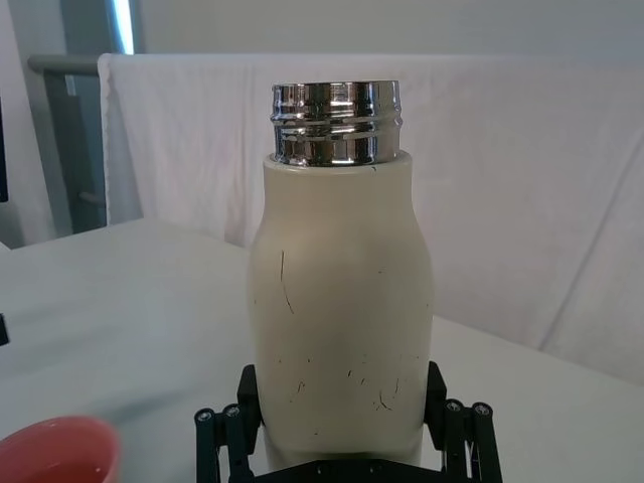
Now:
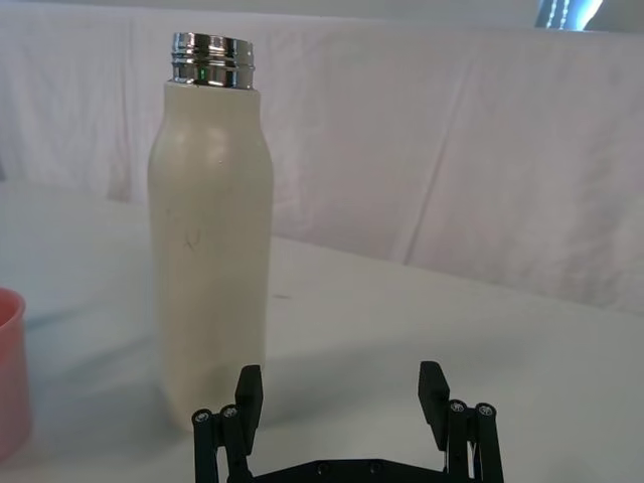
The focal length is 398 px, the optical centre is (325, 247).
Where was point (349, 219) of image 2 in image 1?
[476, 286]
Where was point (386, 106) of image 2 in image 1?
[533, 160]
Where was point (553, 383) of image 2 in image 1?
out of view
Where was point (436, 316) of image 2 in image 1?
[599, 452]
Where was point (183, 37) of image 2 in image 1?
moved
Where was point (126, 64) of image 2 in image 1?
[247, 111]
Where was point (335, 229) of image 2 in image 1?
[458, 296]
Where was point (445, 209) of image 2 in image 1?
[606, 289]
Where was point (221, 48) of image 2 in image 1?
moved
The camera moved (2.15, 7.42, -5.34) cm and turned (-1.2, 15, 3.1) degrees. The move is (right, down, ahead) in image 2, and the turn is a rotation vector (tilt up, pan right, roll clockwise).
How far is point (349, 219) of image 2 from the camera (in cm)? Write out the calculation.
In image 1: (476, 286)
Lens distortion: small
Corrected for the turn = (476, 286) rotated by (1.2, -15, -3.1) degrees = (367, 270)
Parallax in y = 270 - 219 = 51 px
Pixels from centre = 270 - 247 = 23 px
Depth = (focal length * move down - pixels from centre * move ahead) / parallax = (398 * 7.42 - 23 * (-5.34)) / 51 = (2953.16 - (-122.82)) / 51 = 3075.98 / 51 = 60.3 cm
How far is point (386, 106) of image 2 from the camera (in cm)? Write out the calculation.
In image 1: (533, 160)
Lens distortion: small
Corrected for the turn = (533, 160) rotated by (1.2, -15, -3.1) degrees = (410, 152)
Parallax in y = 152 - 106 = 46 px
Pixels from centre = 152 - 247 = -95 px
Depth = (focal length * move down - pixels from centre * move ahead) / parallax = (398 * 7.42 - (-95) * (-5.34)) / 46 = (2953.16 - 507.3) / 46 = 2445.86 / 46 = 53.2 cm
